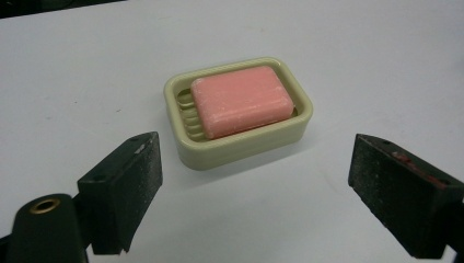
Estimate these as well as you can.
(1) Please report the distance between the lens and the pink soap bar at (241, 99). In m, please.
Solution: Approx. 0.194 m.
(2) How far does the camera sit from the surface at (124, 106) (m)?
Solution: Approx. 0.234 m.
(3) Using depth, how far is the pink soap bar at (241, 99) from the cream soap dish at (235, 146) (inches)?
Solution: Approx. 1.5 in.
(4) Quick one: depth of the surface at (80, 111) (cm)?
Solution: Approx. 22.7 cm.
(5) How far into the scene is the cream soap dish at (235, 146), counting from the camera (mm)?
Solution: Approx. 192 mm.
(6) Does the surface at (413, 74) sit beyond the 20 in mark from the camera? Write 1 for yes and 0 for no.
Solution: 0
